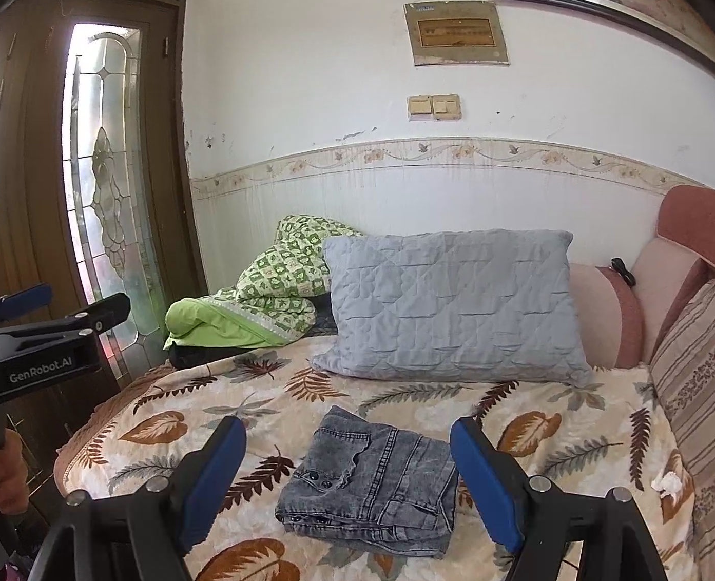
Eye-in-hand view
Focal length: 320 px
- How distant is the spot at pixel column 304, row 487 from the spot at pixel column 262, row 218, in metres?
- About 1.118 metres apart.
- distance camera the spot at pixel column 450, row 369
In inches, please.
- Close to 25.4 inches.
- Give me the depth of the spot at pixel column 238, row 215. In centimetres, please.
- Estimated at 130.0 centimetres.
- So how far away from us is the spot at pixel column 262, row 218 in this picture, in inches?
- Roughly 49.9 inches from the viewpoint.
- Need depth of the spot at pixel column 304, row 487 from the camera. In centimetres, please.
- Roughly 37.4 centimetres from the viewpoint.
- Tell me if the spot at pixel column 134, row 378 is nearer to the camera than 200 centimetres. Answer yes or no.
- yes
